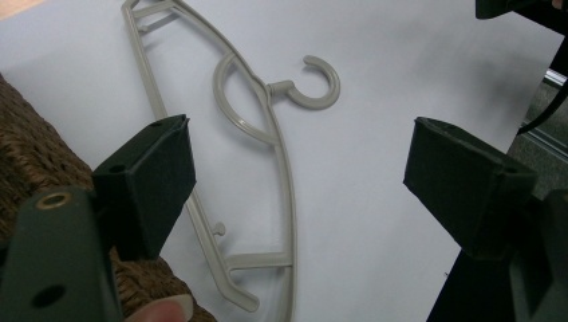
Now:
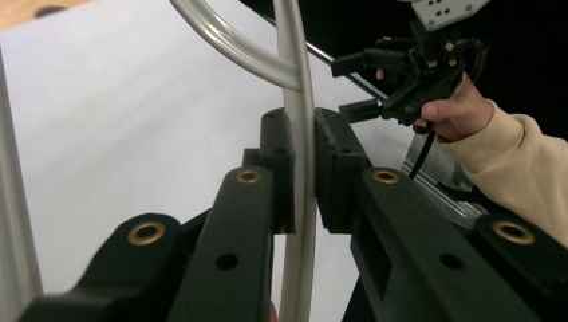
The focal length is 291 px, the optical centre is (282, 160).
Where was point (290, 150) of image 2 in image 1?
moved
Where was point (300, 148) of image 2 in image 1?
moved
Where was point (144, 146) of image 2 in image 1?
[252, 50]
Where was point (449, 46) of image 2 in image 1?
out of view
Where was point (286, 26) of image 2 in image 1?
moved
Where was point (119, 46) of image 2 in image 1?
out of view
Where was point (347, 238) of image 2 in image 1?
hidden
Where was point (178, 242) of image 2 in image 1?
on the gripper
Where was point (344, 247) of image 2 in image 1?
hidden
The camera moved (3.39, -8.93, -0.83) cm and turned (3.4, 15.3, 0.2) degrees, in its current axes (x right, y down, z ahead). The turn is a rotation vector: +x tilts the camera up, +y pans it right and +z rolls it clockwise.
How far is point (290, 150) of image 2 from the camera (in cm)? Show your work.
Match in image 1: it moved, so can't triangulate
Depth: about 8.6 cm
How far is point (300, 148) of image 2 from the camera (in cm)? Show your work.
Match in image 1: it moved, so can't triangulate
Depth: about 10.4 cm
